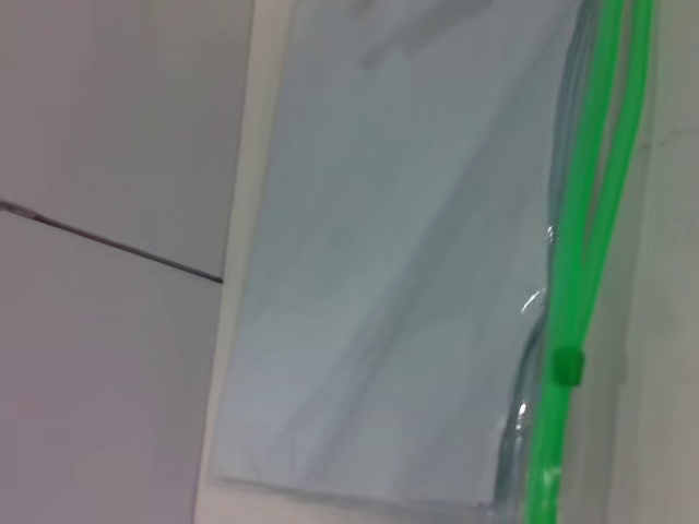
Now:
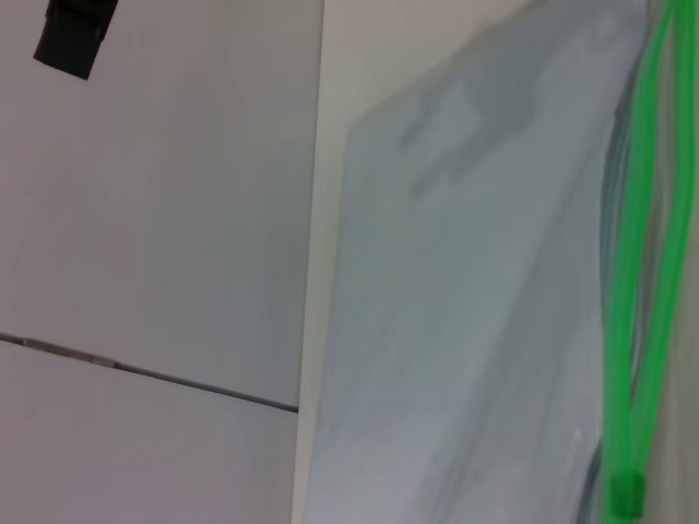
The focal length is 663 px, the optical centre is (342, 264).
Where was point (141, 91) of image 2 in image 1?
out of view
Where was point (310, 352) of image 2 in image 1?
[238, 225]
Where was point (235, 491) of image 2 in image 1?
[156, 353]
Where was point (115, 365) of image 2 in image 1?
[36, 216]
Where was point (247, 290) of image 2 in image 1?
[176, 155]
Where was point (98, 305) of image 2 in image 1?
[18, 151]
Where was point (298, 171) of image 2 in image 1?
[236, 35]
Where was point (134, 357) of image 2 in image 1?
[56, 211]
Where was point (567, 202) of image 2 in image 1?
[518, 98]
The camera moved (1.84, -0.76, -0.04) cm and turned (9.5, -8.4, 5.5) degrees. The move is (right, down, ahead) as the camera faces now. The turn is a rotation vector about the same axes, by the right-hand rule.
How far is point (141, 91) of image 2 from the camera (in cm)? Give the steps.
Same point in image 1: out of view, so can't triangulate
Depth by eye ≈ 44.0 cm
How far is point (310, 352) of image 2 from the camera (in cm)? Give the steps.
Same point in image 1: (238, 225)
Lens distortion: small
Corrected for the turn = (238, 225) rotated by (-9.5, 8.4, -5.5) degrees = (338, 341)
Shift in x = 338 − 310 = 28 px
Pixels from centre = 338 − 342 = -4 px
Depth = (focal length × move right − pixels from centre × move ahead) / shift = (663 × 1.84 − (-4) × (-0.04)) / 28 = (1219.92 − 0.16) / 28 = 1219.76 / 28 = 43.6 cm
